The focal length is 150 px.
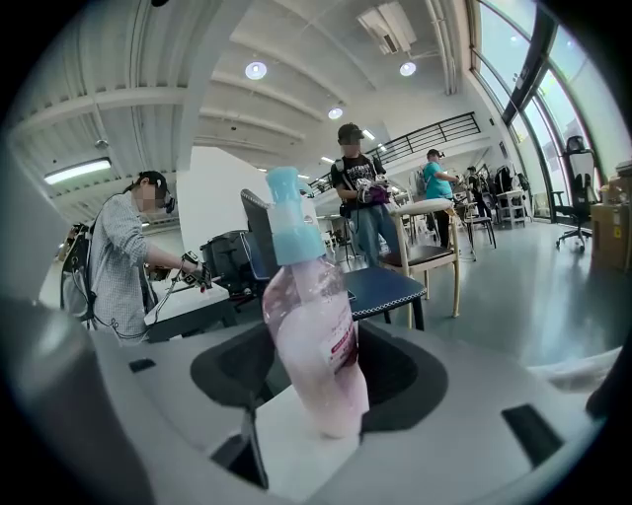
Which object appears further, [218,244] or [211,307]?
[218,244]

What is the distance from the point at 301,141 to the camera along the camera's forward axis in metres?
6.237

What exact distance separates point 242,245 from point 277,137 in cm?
607.1

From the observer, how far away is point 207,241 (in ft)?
7.407

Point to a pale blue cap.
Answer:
[297,234]

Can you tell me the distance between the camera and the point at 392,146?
4326 mm

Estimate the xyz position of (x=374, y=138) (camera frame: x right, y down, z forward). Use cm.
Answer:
(292.5, -544.5, 595.8)

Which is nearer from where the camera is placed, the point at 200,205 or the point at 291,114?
the point at 200,205

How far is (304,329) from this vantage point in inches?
2.74

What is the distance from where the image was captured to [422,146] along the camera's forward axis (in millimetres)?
3669

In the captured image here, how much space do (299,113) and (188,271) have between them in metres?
7.039

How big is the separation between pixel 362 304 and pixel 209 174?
3645 millimetres

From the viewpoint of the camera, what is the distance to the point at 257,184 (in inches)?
143.79

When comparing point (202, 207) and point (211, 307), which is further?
point (202, 207)

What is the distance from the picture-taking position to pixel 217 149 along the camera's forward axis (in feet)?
9.581

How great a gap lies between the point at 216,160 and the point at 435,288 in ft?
14.542

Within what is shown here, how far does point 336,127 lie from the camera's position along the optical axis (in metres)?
5.488

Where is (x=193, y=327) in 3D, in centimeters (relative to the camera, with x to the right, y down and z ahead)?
(-52.2, 33.4, 49.4)
